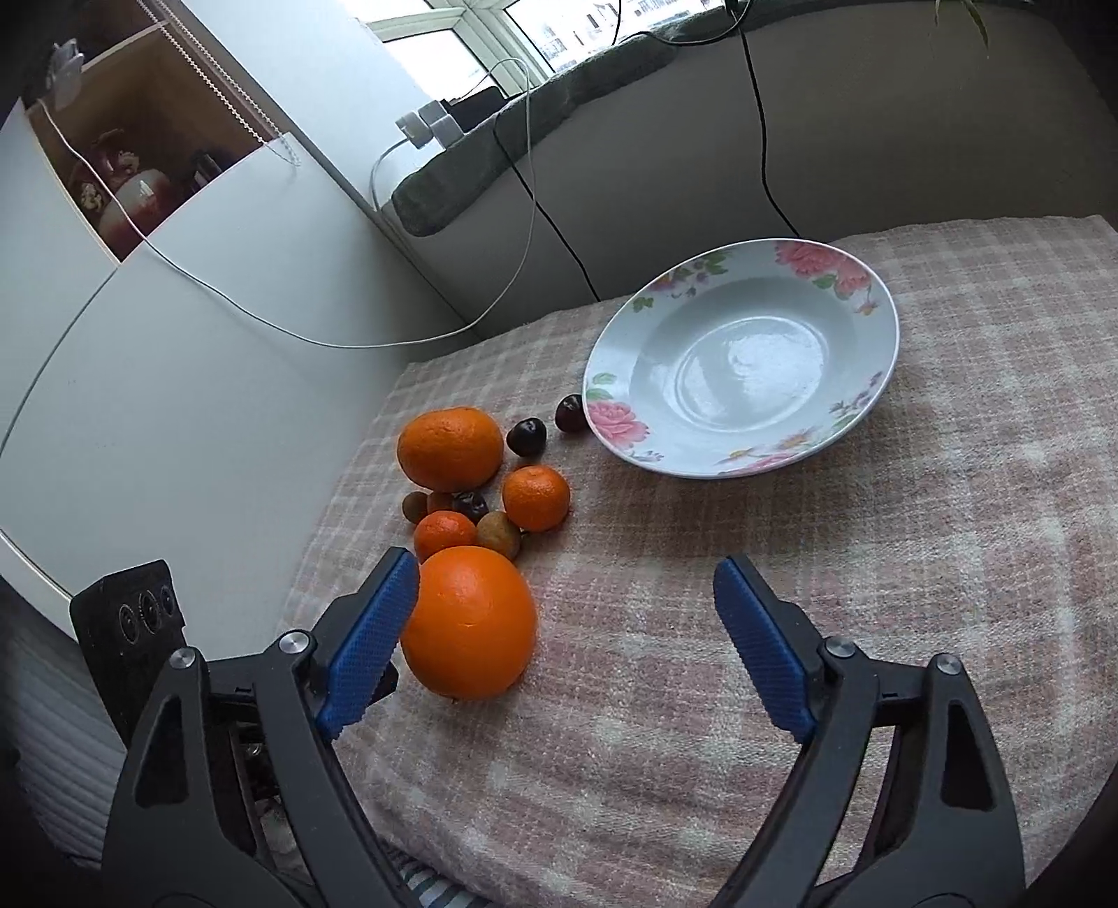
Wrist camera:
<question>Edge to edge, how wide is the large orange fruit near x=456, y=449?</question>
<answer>7.2 centimetres</answer>
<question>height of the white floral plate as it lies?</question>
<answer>3.1 centimetres</answer>
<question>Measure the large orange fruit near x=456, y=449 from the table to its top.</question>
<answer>5.8 centimetres</answer>
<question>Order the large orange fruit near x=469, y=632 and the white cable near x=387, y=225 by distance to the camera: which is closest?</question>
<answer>the large orange fruit</answer>
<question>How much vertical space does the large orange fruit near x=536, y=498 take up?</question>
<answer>3.0 centimetres</answer>
